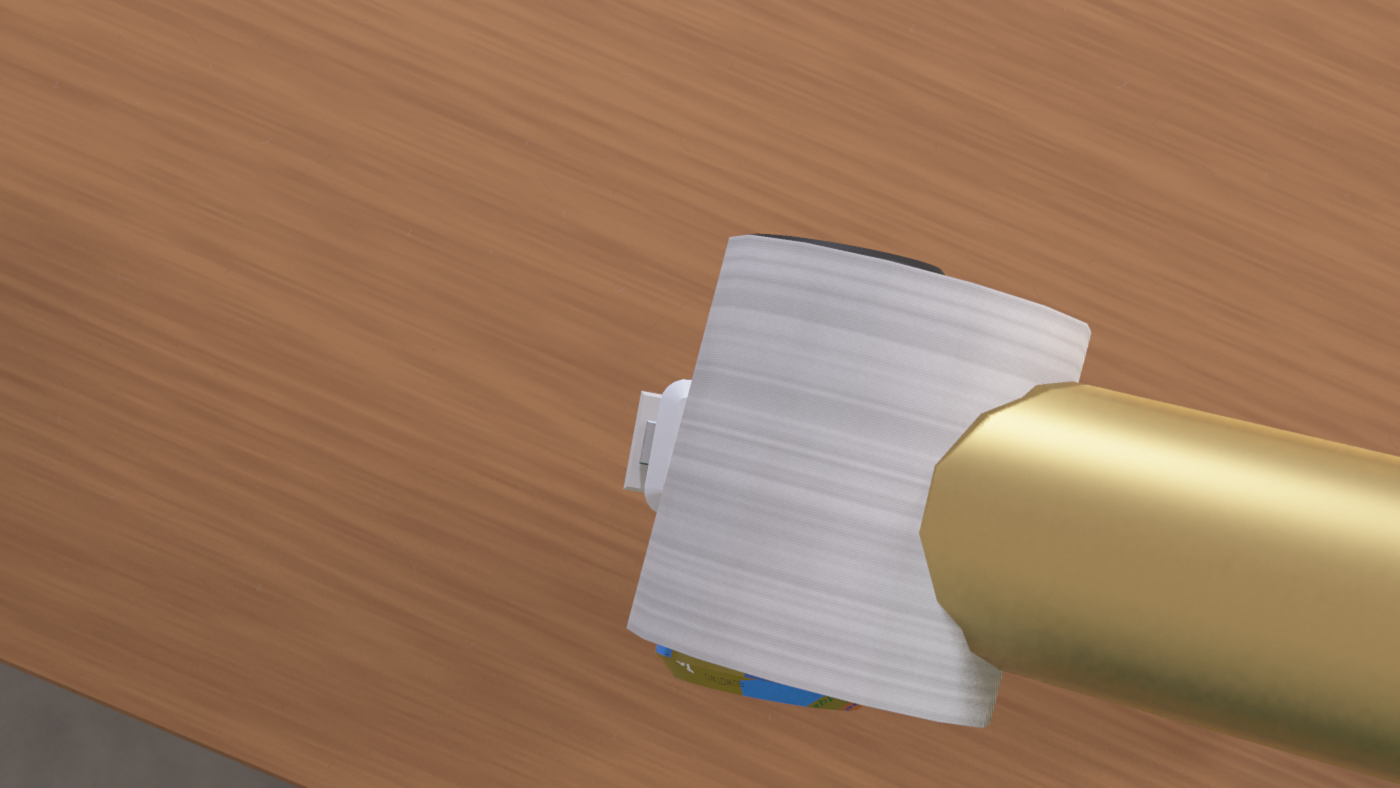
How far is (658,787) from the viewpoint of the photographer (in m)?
1.033

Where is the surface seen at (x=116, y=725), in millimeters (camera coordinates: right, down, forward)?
(-384, 218, 1634)

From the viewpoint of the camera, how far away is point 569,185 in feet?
3.411

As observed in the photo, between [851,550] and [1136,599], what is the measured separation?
0.057 m

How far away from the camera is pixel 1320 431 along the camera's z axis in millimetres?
1038

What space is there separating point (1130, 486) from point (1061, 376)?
0.040m

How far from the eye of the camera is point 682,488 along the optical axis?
52.1 centimetres

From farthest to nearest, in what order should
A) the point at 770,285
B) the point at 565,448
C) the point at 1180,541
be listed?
the point at 565,448 > the point at 770,285 > the point at 1180,541

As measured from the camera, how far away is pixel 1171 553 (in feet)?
1.570

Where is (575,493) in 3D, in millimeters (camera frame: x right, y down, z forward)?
(-52, 42, 1036)

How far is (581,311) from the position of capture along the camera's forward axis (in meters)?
1.038

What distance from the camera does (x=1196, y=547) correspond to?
1.564ft

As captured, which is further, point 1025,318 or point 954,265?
point 954,265

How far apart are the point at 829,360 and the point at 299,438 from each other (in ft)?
1.867

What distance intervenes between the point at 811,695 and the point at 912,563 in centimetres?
24.5

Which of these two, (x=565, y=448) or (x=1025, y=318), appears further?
(x=565, y=448)

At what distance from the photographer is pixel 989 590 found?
496 mm

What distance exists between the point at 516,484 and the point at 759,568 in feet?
1.777

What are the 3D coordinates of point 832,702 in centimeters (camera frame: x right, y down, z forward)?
(4.0, 9.2, 74.3)

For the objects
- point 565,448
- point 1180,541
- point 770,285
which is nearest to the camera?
point 1180,541

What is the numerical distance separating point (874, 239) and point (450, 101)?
187mm

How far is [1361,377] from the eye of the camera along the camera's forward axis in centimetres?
103.9

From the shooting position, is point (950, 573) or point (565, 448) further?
point (565, 448)
